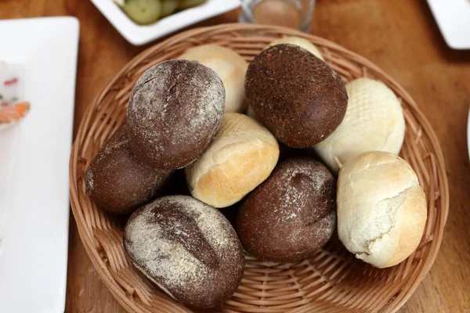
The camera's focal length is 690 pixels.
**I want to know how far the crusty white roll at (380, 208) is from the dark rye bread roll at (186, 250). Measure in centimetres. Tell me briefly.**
The distance is about 13.2 centimetres.

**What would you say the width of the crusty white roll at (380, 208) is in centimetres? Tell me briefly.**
Maybe 6.0 centimetres.

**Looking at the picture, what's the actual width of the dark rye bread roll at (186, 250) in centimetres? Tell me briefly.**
It measures about 6.4 centimetres.

